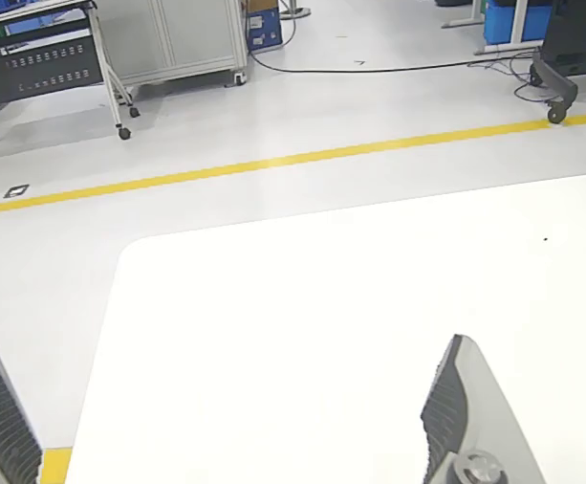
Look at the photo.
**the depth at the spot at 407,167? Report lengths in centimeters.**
203 cm

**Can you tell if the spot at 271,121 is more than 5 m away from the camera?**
no

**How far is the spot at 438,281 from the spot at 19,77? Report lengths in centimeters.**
293 cm

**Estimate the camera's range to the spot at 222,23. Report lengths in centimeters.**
294 cm

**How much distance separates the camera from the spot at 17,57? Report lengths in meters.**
2.54 m

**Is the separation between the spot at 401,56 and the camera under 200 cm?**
no

